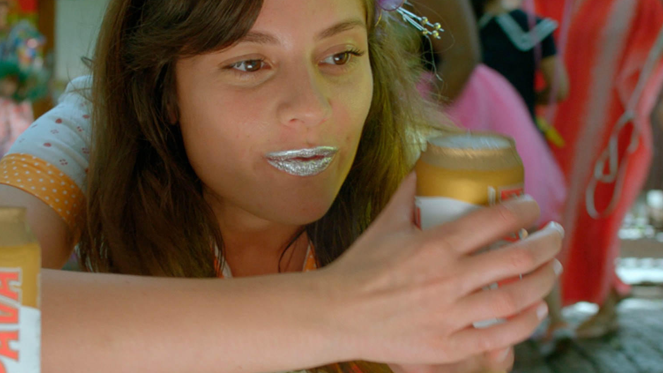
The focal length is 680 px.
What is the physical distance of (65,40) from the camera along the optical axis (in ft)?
8.98

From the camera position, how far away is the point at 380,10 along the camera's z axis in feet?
3.72

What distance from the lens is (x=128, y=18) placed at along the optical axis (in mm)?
1013

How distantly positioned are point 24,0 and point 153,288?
2569 mm

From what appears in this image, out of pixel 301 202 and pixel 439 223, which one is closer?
pixel 439 223

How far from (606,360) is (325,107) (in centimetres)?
240

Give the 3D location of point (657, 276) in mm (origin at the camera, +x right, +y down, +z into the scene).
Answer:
(1792, 494, 3866)

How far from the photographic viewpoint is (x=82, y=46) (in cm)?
208

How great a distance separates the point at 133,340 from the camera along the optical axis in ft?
1.71

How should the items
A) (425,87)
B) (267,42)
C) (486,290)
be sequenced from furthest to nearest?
(425,87), (267,42), (486,290)

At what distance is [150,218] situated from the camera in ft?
3.29

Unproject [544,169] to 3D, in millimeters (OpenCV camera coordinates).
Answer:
(889, -69, 2906)

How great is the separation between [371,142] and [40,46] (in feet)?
6.75

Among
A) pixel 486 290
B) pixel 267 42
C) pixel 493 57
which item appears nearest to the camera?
pixel 486 290

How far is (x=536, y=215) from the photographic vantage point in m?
0.54

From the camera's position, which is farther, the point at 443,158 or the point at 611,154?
the point at 611,154

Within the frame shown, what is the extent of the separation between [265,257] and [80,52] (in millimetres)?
1726

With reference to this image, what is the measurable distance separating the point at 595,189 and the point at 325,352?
8.89ft

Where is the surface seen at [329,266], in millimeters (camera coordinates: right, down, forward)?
(-2, 63, 542)

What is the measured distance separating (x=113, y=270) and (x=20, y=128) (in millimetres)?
1973

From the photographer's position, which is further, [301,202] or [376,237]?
[301,202]

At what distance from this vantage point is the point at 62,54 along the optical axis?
108 inches

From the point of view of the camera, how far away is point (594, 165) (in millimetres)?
2950
